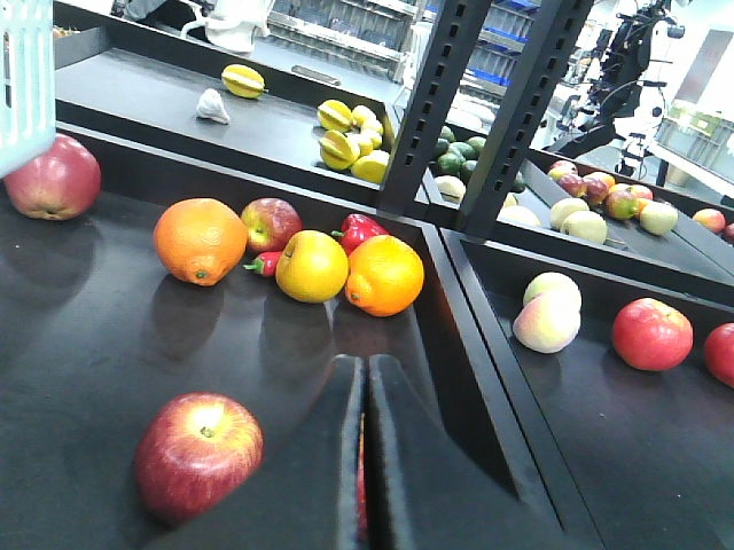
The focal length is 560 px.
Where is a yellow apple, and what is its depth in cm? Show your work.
Position in the image: (311, 264)
Edge pixels: (297, 301), (329, 235)
Span in pixels = √((329 - 297)² + (301 - 235)²) = 73 px
Actual span ≈ 8.4 cm
Distance = focal length · actual span / span in pixels = 560 · 8.4 / 73 = 64.4 cm
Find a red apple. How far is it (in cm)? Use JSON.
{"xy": [197, 455], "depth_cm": 33.9}
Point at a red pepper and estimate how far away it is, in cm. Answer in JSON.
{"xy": [358, 229], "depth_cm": 74.3}
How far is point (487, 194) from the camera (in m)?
0.811
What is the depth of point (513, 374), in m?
0.537
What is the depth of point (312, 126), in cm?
135.8
